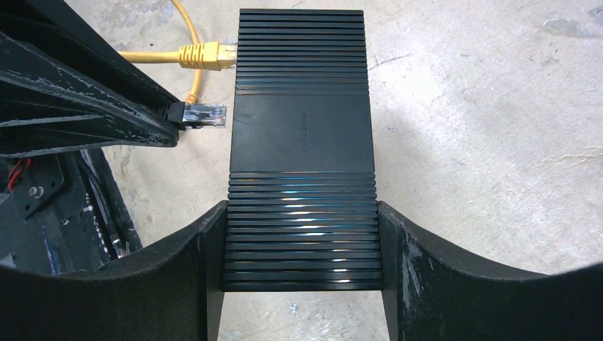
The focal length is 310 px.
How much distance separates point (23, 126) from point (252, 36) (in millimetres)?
117

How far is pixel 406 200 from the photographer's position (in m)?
0.220

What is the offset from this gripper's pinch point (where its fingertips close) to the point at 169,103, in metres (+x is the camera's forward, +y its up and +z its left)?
(0.014, 0.064, 0.071)

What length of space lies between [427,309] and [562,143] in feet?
0.578

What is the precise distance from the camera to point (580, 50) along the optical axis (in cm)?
20.6

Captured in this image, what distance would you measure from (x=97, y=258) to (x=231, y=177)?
0.820ft

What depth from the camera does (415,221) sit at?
0.706 feet

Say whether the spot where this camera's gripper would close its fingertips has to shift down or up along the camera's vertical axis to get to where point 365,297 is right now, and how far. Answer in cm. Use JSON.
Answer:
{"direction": "down", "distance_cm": 5.9}

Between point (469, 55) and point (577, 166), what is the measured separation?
10.4cm

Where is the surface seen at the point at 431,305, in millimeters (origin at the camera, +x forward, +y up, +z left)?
(92, -39, -37)

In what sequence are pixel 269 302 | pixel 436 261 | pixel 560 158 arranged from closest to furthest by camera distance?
pixel 436 261 < pixel 560 158 < pixel 269 302

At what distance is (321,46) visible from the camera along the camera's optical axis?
0.155 meters

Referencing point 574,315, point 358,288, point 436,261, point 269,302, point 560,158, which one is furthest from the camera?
point 269,302

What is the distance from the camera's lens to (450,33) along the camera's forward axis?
0.238m

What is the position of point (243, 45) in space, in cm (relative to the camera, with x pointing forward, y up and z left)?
(15.4, 6.5, 3.2)

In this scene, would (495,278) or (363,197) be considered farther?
(363,197)

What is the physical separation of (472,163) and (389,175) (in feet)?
0.185

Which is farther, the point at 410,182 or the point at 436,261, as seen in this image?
the point at 410,182

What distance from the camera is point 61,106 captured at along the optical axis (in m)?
0.130

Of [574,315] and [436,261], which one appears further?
[436,261]

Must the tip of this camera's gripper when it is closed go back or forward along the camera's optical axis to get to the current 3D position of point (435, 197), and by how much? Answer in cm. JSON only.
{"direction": "forward", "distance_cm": 6.7}

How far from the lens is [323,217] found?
13.2 centimetres

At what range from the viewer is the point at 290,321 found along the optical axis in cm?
22.7

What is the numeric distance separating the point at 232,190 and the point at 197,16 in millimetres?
284

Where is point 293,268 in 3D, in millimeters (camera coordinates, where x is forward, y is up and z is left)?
(126, -38, 6)

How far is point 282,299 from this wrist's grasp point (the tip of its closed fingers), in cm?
11.0

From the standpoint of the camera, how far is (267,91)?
0.148 meters
